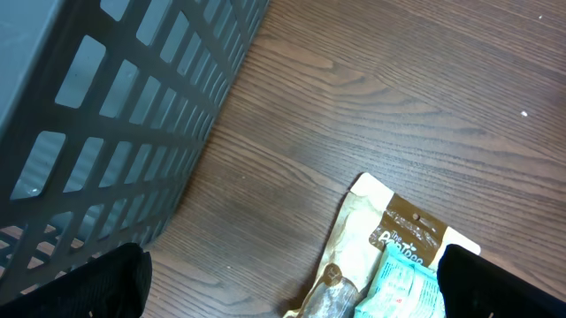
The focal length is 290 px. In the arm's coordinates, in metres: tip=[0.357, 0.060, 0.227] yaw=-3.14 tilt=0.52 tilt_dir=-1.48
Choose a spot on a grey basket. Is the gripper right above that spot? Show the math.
Grey basket: pixel (164, 62)
Spot straight below the gripper: (293, 201)
Error right in the image ≈ -0.071 m
Error up in the image ≈ 0.092 m
Image right, in the arm's axes = (cos(yaw), sin(yaw)) = (cos(-3.14), sin(-3.14)) = (-1.000, -0.002)
Image up, in the arm's axes = (-sin(yaw), cos(yaw)) = (0.002, -1.000)
Move = error right × image right + error up × image up = -0.071 × (-1.000, -0.002) + 0.092 × (0.002, -1.000) = (0.071, -0.092) m
Goal = tip + move = (0.357, 0.060) + (0.071, -0.092) = (0.428, -0.032) m
Distance to move = √(0.071² + (-0.092)²) = 0.116 m
Lined up (within 0.02 m)? 0.116 ≥ 0.02, so no
